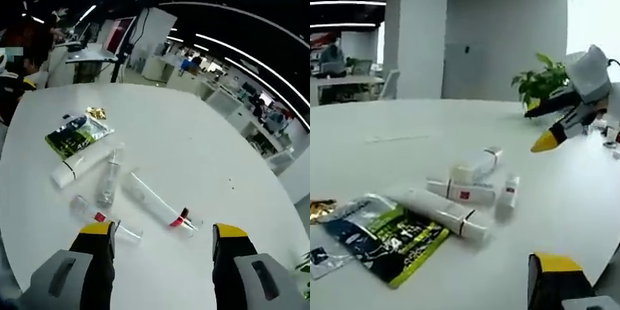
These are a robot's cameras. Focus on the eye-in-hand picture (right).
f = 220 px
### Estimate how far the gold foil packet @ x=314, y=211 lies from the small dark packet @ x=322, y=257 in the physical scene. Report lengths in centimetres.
9.9 cm

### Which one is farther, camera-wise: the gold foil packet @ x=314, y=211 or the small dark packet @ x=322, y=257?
the gold foil packet

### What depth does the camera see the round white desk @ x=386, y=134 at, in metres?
0.622 m

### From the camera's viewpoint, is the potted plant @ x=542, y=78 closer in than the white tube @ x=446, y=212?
nope

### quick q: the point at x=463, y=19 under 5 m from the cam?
yep

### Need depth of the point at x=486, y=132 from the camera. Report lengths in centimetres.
77.7 cm

